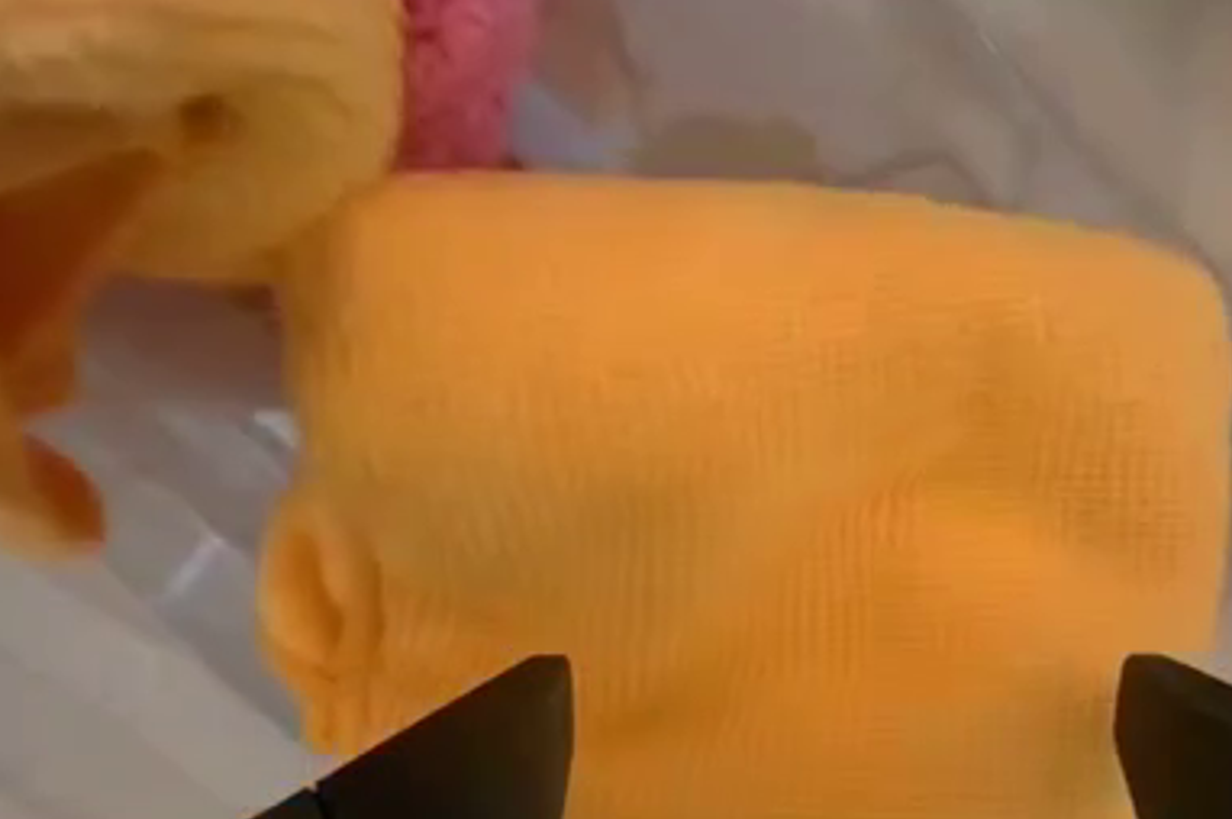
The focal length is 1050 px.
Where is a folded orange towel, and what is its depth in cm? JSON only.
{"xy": [772, 578], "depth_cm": 12.7}
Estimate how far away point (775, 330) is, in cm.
11.8
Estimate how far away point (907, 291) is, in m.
0.119
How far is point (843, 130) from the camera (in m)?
0.151
